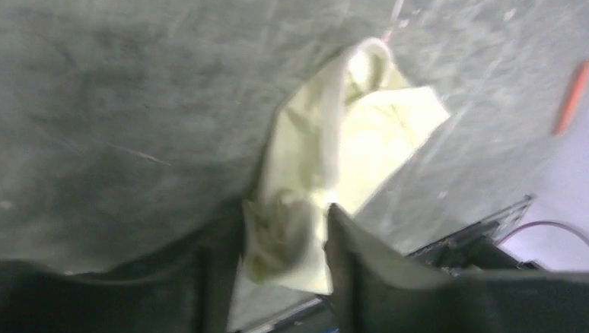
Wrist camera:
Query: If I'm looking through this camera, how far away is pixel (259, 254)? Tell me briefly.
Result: Looking through the camera, pixel (259, 254) is about 5.6 inches away.
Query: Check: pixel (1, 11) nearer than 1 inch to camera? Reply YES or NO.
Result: NO
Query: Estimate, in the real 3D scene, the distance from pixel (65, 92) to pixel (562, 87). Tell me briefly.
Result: The distance of pixel (65, 92) from pixel (562, 87) is about 19.1 inches.
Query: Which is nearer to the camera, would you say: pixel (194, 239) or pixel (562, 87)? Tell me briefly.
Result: Of pixel (194, 239) and pixel (562, 87), the lower depth value goes to pixel (194, 239).
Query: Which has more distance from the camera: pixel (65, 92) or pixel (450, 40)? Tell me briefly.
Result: When pixel (450, 40) and pixel (65, 92) are compared by camera distance, the farther is pixel (450, 40).
